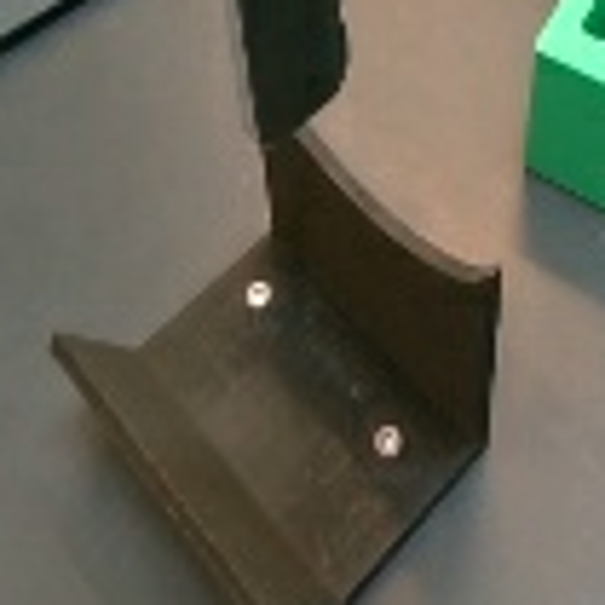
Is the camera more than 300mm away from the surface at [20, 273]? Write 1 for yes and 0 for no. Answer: 1
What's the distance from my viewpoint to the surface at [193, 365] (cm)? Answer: 36.3cm.
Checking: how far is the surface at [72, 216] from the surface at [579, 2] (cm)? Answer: 23.2cm.
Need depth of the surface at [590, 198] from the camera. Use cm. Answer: 39.2cm.
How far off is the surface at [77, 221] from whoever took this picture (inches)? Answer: 16.5in.
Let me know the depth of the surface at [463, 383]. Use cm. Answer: 31.7cm.
